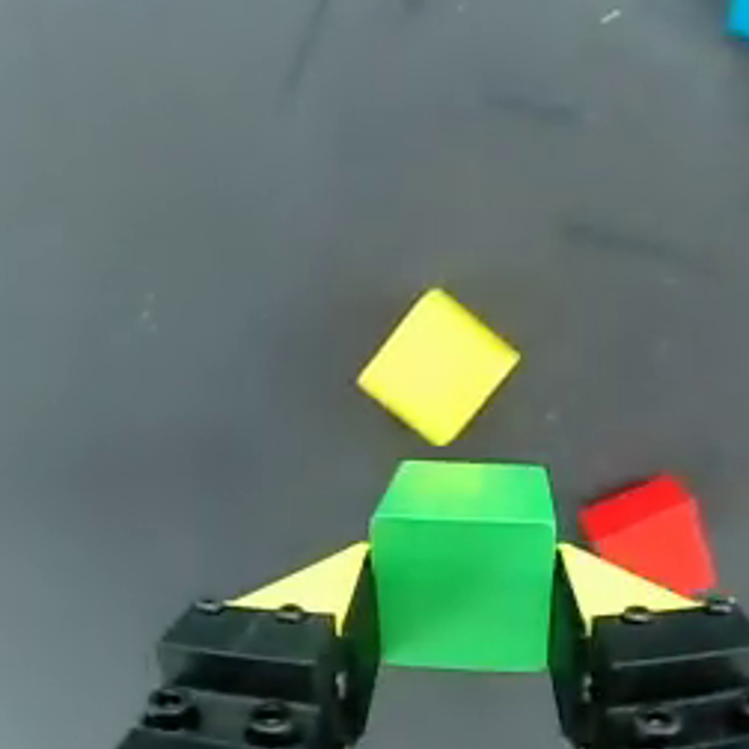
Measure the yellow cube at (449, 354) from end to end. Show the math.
True size ≈ 3.4 cm
Endpoints: (399, 415), (478, 319)
Size in the image = √((478 − 399)² + (415 − 319)²) = 124 px
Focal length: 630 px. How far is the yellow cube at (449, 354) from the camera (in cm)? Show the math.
Depth = focal length × true size ÷ size in the image = 630 × 3.4 ÷ 124 = 17.3 cm
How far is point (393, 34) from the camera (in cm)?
19.5
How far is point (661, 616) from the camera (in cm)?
7.5
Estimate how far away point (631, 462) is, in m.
0.193
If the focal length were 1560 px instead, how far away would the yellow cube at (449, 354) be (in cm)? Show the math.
Depth = focal length × true size ÷ size in the image = 1560 × 3.4 ÷ 124 = 42.8 cm
